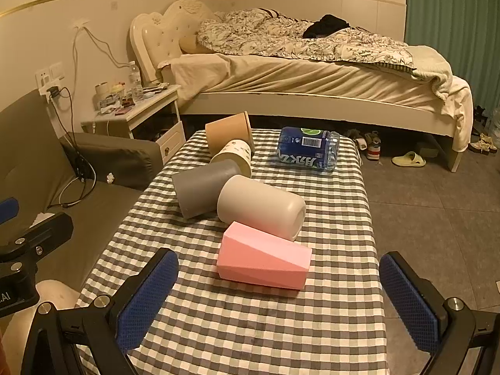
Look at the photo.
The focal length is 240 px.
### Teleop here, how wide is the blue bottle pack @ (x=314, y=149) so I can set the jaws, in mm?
71 mm

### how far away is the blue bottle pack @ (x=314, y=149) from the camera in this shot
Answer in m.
0.429 m

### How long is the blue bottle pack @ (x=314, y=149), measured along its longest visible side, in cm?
11.1 cm

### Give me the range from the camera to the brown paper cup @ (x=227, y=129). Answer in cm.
45.0 cm

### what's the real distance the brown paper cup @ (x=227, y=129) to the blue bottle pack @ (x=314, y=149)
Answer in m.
0.170 m

